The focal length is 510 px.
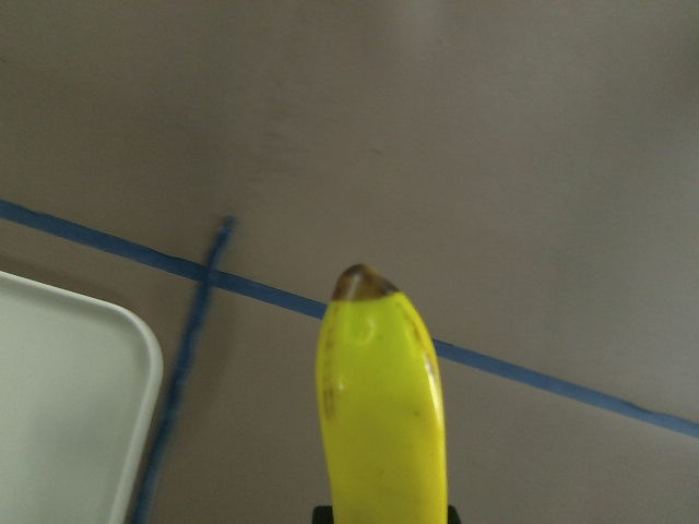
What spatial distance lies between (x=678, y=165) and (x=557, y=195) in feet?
0.342

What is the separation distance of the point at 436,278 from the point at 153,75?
216mm

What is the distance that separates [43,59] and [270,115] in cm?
13.5

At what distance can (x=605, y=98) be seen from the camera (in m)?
0.367

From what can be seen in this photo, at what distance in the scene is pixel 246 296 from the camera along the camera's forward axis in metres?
0.306

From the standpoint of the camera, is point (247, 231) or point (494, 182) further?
point (494, 182)

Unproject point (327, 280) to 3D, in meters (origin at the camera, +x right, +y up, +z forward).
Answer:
(-0.014, -0.009, 0.316)

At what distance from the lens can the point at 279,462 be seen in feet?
0.984

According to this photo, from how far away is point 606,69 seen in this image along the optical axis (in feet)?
1.213

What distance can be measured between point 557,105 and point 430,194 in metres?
0.117

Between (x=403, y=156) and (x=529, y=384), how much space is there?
6.74 inches

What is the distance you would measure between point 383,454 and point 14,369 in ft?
0.788

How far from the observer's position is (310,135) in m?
0.323

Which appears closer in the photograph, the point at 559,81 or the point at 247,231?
the point at 247,231

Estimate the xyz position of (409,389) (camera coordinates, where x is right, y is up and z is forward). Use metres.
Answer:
(0.015, -0.033, 0.133)

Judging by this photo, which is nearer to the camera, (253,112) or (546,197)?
(253,112)

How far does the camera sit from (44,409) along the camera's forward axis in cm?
27.7

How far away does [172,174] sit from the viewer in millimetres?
305

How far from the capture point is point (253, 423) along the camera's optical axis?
11.79 inches

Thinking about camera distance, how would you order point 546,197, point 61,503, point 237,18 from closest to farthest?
point 61,503, point 237,18, point 546,197

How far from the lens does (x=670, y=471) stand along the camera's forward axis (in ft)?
1.137

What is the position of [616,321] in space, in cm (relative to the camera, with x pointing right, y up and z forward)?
(18.4, -3.9, 35.1)

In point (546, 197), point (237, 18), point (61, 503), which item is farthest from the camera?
point (546, 197)
